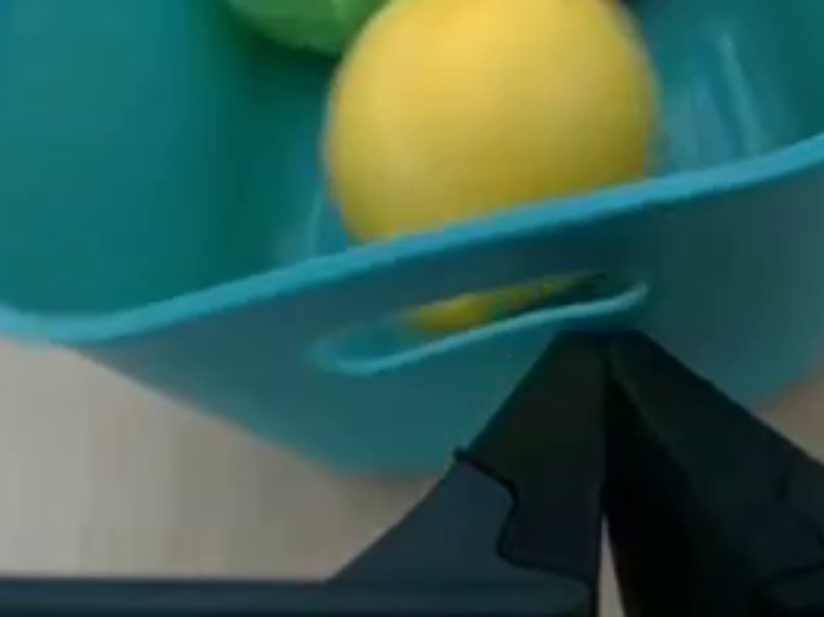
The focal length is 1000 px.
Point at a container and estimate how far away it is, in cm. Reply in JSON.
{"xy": [140, 242], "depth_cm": 13.9}
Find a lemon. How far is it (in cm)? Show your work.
Position in the image: (498, 84)
Endpoints: (327, 122), (639, 46)
Size in pixels = √((639 - 327)² + (122 - 46)²) = 321 px
Real size ≈ 4.1 cm
Depth = focal length · real size / size in pixels = 1000 · 4.1 / 321 = 12.8 cm
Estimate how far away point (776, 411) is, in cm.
13.4
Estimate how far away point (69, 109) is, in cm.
13.5
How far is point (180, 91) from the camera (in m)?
0.160
